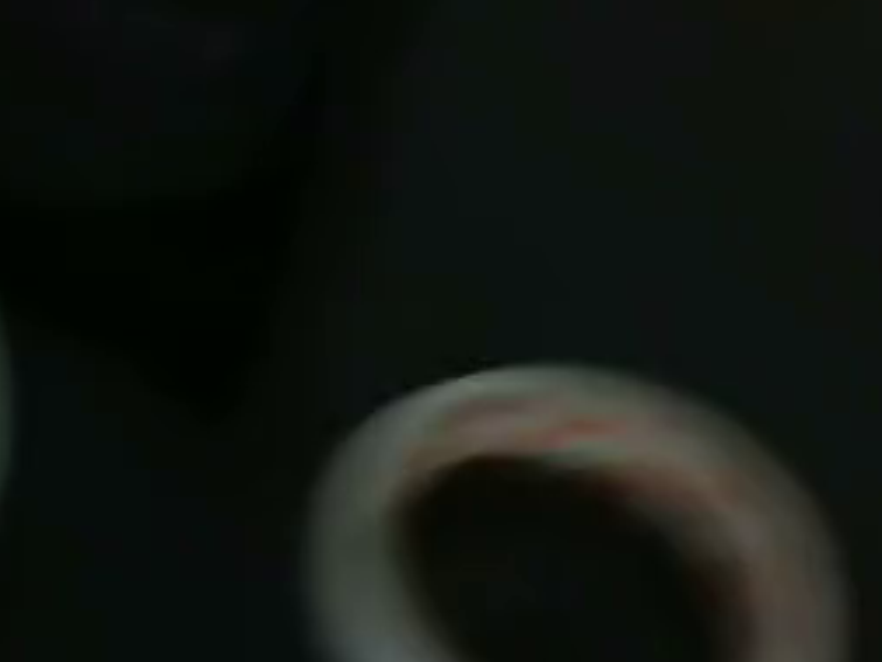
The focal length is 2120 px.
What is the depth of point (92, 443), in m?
0.45
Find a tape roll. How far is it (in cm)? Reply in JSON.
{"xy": [635, 439], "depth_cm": 46.9}
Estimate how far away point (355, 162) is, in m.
0.51
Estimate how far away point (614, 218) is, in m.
0.51
